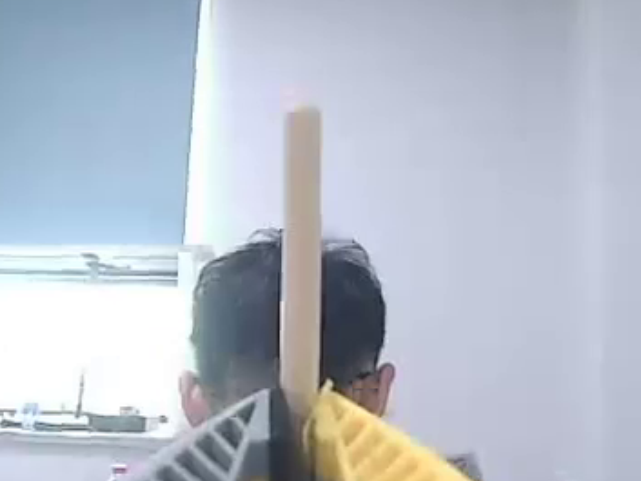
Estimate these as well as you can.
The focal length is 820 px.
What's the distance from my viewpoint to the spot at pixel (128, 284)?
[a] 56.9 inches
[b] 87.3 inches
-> b
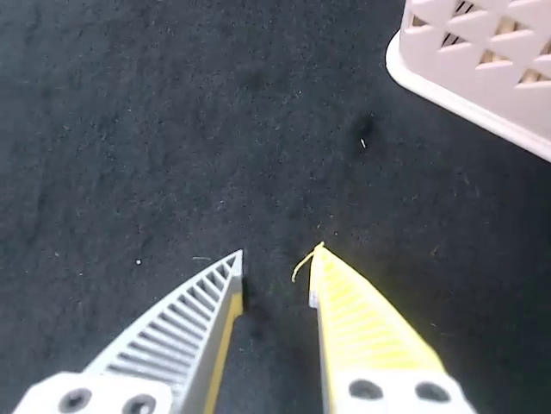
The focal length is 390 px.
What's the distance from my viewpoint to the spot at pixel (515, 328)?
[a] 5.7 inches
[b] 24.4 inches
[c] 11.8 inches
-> a
